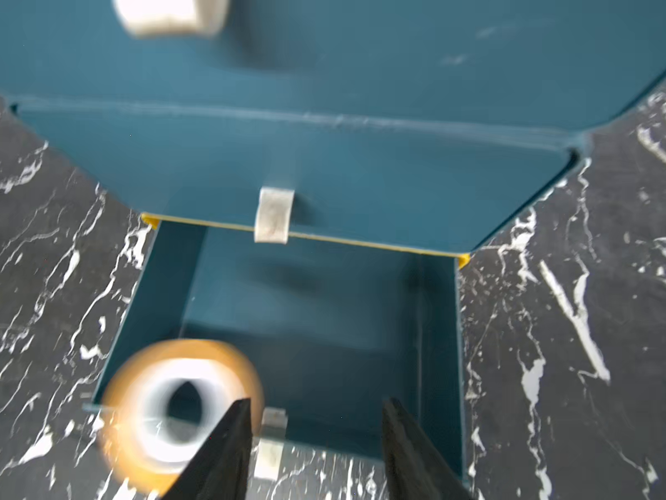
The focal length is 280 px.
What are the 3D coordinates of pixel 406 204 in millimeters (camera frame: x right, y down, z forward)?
(28, -17, 112)

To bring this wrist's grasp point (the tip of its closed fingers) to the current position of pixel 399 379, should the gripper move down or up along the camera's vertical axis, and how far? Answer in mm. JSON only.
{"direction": "down", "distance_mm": 31}

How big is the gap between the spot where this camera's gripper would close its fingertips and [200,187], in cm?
9.9

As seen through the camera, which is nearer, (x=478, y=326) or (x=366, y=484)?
(x=366, y=484)

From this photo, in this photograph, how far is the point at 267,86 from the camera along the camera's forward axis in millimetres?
74

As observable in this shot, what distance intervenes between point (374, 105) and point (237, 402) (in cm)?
9.1

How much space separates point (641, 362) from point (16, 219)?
52.2 centimetres

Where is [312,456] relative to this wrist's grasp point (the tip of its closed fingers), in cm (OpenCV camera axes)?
(-0.9, 7.3, 8.6)

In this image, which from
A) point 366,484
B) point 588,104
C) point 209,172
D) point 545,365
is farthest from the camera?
point 545,365

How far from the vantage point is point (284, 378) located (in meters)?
0.196

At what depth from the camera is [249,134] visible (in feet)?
0.295

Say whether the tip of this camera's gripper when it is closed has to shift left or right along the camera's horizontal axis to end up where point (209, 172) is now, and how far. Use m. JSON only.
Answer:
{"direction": "left", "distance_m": 0.045}

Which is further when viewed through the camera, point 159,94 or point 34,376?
point 34,376

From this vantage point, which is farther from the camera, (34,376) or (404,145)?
(34,376)

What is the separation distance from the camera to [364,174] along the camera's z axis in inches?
3.94

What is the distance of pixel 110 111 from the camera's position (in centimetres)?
8.8

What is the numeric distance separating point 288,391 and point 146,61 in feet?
0.608

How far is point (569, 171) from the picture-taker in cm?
8.5

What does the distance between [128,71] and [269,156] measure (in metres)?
0.044

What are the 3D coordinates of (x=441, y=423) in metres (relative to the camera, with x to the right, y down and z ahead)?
(0.059, 0.088, 0.155)

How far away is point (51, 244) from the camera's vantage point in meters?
0.240

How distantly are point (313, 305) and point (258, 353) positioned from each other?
52 mm

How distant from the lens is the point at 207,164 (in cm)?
10.7

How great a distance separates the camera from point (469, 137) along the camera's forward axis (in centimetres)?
8.0

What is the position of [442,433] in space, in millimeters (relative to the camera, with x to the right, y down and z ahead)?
(58, 91, 151)

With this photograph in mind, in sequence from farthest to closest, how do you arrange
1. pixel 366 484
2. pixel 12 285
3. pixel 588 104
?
pixel 12 285 → pixel 366 484 → pixel 588 104

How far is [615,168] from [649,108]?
0.078m
